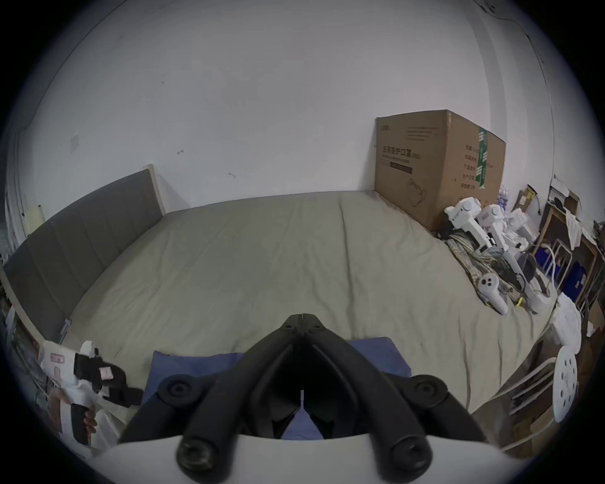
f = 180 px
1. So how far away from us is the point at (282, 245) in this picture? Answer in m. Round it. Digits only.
0.58
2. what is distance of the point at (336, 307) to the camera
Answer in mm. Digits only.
356
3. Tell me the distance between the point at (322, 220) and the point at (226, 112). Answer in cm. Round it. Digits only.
86
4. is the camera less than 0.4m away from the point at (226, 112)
no
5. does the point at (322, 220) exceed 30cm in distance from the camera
yes
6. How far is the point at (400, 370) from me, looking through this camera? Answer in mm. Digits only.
206
